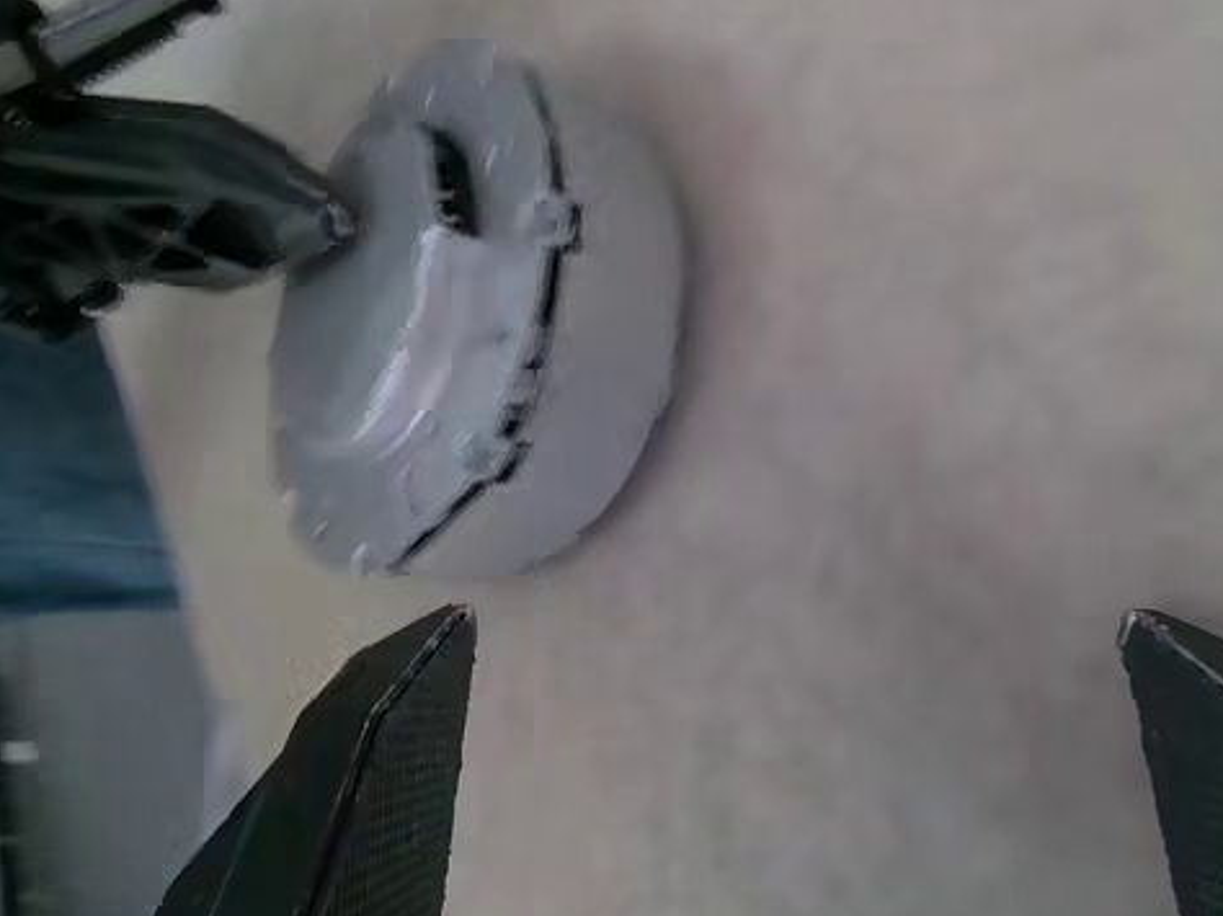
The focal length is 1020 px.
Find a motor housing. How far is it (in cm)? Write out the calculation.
Location: (607, 378)
Opposite edges: (387, 574), (573, 93)
Size in pixels = √((573 − 387)² + (574 − 93)²) = 516 px
Real size ≈ 7.6 cm
Distance from the camera = focal length × real size ÷ size in pixels = 1020 × 7.6 ÷ 516 = 15.0 cm
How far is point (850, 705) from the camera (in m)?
0.130
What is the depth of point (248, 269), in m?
0.175
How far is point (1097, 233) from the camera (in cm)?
11.4
